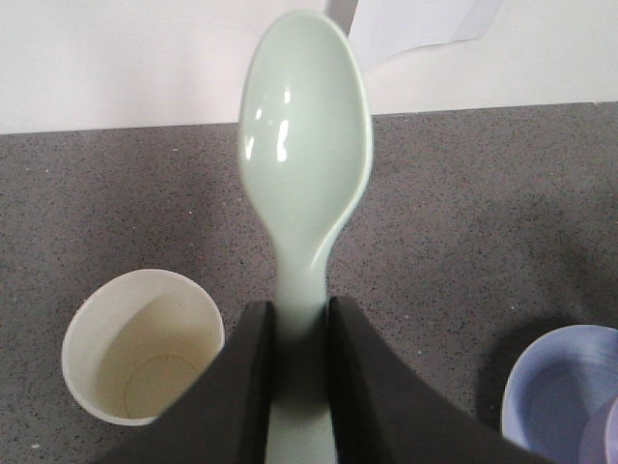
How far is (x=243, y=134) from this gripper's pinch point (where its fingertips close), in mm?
55

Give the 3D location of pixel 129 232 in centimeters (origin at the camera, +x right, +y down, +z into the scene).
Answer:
(-16.2, 2.0, 45.0)

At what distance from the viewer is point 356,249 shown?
478 millimetres

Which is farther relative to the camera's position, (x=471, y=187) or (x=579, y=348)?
(x=471, y=187)

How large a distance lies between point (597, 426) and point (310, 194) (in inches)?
14.16

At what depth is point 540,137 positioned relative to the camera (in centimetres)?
61.2

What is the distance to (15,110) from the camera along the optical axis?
18.49 inches

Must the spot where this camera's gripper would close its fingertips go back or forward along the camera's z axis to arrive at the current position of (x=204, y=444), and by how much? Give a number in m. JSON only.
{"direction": "back", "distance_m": 0.058}

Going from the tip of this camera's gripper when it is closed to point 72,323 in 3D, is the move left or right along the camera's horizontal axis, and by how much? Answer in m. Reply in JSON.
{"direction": "left", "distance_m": 0.129}

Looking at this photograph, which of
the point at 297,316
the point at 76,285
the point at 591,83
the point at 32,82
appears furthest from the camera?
the point at 591,83

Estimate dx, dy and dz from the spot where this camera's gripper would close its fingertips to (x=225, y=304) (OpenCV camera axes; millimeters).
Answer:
(-68, 53, 304)

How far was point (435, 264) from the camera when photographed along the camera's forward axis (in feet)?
1.58

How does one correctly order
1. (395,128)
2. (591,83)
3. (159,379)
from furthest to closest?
1. (591,83)
2. (395,128)
3. (159,379)

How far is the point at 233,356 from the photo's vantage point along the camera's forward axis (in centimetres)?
8.8

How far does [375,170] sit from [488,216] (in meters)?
0.13

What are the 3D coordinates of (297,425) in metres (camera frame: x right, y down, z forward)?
(-0.001, 0.047, 0.106)

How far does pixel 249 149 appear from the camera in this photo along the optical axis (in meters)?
0.13

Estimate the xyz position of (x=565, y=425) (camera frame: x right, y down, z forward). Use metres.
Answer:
(0.216, 0.176, 0.395)

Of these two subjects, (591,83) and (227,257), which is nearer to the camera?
(227,257)

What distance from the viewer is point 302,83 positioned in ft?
0.44

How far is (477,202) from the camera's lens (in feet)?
1.76

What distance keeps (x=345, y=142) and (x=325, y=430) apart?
0.234ft

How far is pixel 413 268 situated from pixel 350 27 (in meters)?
0.23

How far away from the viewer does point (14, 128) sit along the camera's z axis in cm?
48.7

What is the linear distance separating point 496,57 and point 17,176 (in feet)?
1.73

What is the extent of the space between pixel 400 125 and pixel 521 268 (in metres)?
0.22
